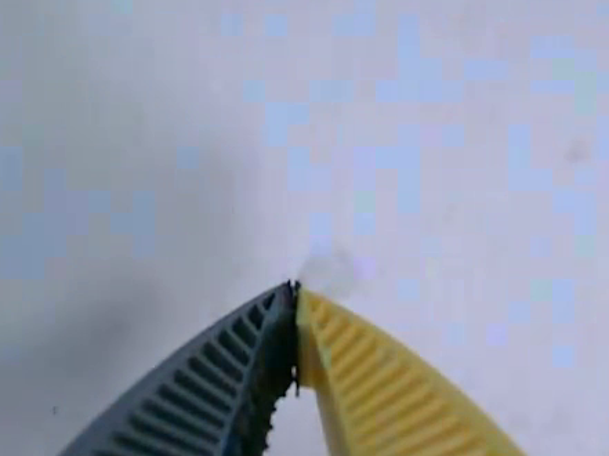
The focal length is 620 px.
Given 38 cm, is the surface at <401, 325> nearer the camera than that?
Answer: Yes
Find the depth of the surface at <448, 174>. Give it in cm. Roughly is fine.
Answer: 18 cm
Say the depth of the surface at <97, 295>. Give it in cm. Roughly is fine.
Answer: 16 cm
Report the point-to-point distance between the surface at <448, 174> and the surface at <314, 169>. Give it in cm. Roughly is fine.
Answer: 4 cm
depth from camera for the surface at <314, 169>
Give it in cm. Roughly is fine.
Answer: 18 cm
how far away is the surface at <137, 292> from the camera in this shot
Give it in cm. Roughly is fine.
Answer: 16 cm
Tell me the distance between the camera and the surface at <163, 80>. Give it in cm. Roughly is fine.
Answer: 18 cm
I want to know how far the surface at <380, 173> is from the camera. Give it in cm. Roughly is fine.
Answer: 18 cm
